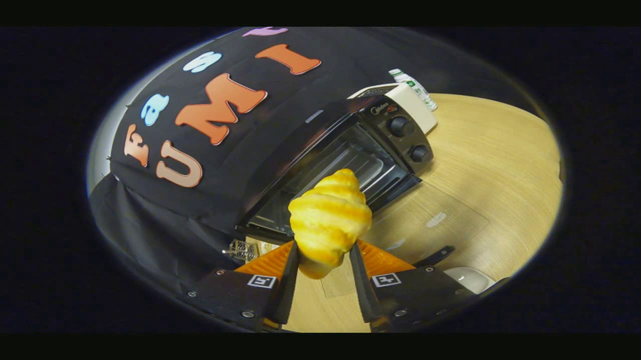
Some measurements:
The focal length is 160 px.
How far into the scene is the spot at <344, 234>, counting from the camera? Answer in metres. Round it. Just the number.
0.12
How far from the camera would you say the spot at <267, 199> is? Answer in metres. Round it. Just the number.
0.24
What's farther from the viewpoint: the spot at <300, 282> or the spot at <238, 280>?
spot at <300, 282>
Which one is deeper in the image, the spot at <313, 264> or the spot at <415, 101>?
spot at <415, 101>
